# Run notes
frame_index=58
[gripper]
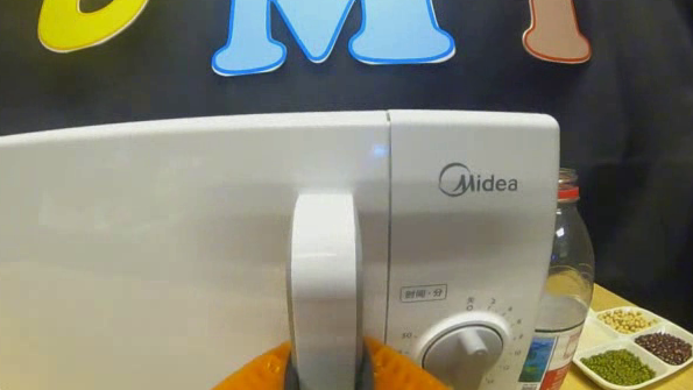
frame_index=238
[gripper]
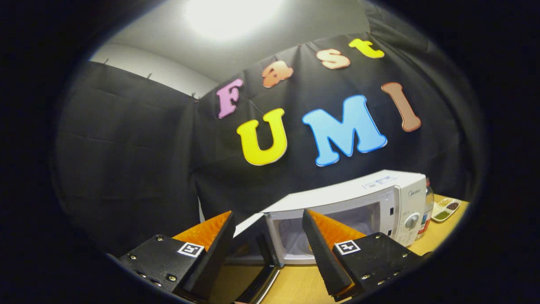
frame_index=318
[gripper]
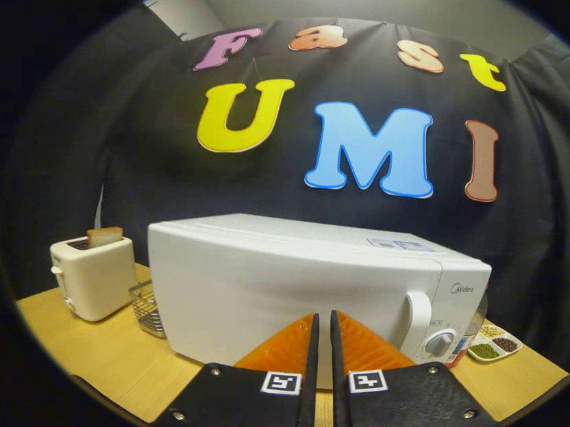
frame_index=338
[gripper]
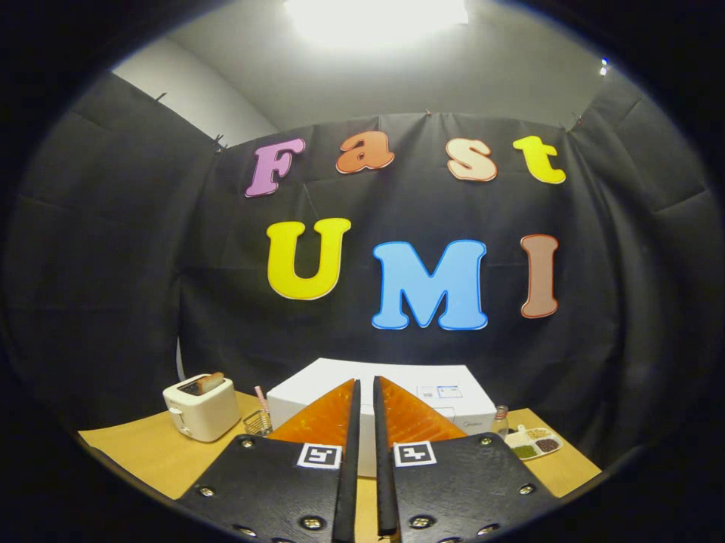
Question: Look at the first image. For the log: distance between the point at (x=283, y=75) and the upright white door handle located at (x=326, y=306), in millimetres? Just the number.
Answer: 439

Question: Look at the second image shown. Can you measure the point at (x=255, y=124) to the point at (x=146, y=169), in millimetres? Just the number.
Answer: 712

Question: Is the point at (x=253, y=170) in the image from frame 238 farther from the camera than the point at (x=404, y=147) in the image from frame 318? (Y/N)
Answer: Y.

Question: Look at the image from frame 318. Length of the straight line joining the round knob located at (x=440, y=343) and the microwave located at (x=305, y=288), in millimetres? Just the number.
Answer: 174

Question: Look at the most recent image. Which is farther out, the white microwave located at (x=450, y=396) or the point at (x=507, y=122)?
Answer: point at (x=507, y=122)

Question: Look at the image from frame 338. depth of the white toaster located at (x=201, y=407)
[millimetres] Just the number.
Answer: 388

